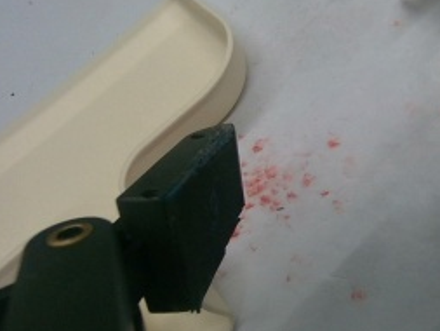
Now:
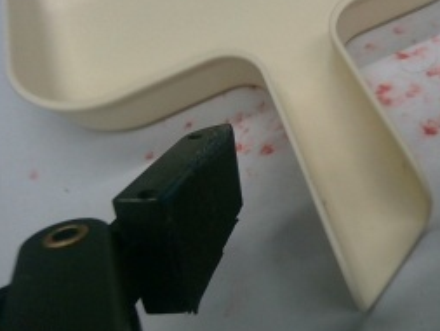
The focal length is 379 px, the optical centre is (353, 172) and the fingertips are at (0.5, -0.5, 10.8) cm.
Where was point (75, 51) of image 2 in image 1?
out of view
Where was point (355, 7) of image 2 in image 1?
[144, 156]
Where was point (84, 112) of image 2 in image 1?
out of view
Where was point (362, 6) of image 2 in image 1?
[152, 152]
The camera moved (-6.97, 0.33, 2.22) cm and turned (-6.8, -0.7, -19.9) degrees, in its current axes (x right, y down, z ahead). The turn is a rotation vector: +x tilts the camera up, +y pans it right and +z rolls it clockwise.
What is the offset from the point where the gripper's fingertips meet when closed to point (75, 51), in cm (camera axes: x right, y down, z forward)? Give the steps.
Same point in image 1: out of view, so can't triangulate
Depth by eye ≈ 14.8 cm
Right of the camera ≈ -11.0 cm
Down from the camera ≈ -4.8 cm
Offset = (right, down, depth) - fingertips = (-11.0, -4.8, 14.8) - (0.5, -0.5, 10.8) = (-11.5, -4.3, 4.0) cm
Would the fingertips close on that exact spot? no
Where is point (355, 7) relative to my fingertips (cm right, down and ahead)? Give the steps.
Same point in image 1: (144, 156)
Lens distortion: small
Without the rotation = (144, 156) rotated by (6.8, 0.7, 19.9) degrees = (171, 41)
Shift in x = 171 - 355 = -184 px
Pixels from centre = 171 - 353 = -182 px
Depth = (focal length * move right - pixels from centre * move ahead) / shift = (379 * (-6.97) - (-182) * 2.22) / (-184) = (-2641.63 - (-404.04)) / (-184) = -2237.59 / (-184) = 12.2 cm
Right of the camera = (x - centre x) * depth / focal length = (355 - 353) * 12.2 / 379 = 0.1 cm
Down from the camera = (y - centre y) * depth / focal length = (7 - 172) * 12.2 / 379 = -5.3 cm
Offset = (right, down, depth) - fingertips = (0.1, -5.3, 12.2) - (0.5, -0.5, 10.8) = (-0.4, -4.8, 1.4) cm
Would the fingertips close on that exact spot? no
